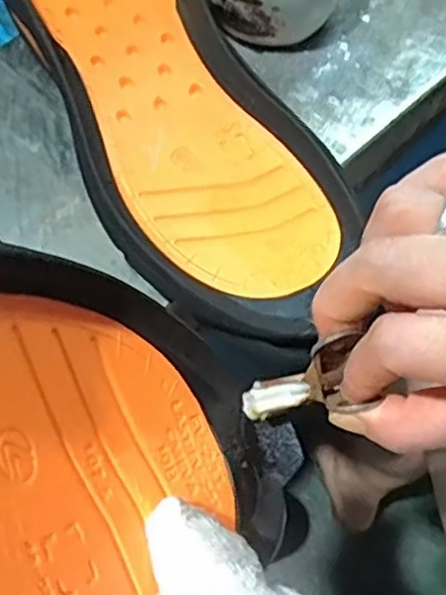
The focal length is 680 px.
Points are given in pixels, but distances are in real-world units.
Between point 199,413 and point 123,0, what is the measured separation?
0.274 m

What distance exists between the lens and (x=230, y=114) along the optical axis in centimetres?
38.2

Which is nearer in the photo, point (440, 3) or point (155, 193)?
point (155, 193)

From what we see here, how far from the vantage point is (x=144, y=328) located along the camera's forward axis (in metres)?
0.229

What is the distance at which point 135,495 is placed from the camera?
200mm

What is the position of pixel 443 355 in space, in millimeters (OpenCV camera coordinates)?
(64, 17, 193)

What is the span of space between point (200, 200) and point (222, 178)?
17mm

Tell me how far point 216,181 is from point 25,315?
203 millimetres

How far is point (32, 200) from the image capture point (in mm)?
433

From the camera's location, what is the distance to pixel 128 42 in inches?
15.66

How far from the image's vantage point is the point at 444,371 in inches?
7.67

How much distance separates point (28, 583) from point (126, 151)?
0.864ft

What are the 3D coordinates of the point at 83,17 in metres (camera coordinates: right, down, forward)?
(-0.078, -0.158, 0.401)

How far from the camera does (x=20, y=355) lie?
17.6 cm

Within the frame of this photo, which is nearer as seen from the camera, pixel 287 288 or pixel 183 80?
pixel 287 288

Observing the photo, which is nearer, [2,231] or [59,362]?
[59,362]

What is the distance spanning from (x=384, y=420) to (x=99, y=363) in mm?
95

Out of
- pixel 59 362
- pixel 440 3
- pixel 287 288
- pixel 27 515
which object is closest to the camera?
pixel 27 515

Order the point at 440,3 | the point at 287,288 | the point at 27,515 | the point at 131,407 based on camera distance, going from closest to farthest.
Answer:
the point at 27,515
the point at 131,407
the point at 287,288
the point at 440,3

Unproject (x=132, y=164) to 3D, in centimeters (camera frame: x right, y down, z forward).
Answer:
(-4.7, -7.0, 36.7)

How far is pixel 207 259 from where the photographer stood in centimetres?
34.6

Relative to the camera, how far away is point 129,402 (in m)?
0.213

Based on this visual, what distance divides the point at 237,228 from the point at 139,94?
96 mm
